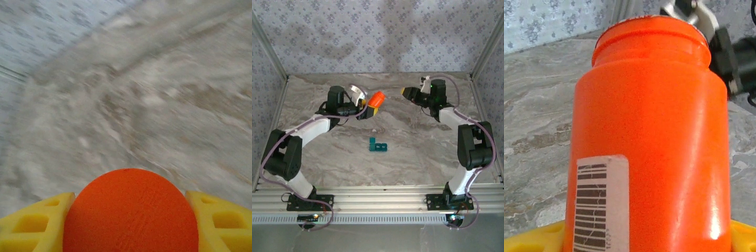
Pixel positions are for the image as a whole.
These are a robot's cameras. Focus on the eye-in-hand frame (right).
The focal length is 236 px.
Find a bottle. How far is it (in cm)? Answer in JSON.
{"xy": [651, 150], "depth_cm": 5.9}
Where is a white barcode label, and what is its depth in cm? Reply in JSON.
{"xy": [597, 222], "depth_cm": 5.9}
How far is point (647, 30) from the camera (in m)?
0.07
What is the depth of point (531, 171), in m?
0.31
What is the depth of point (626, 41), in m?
0.07
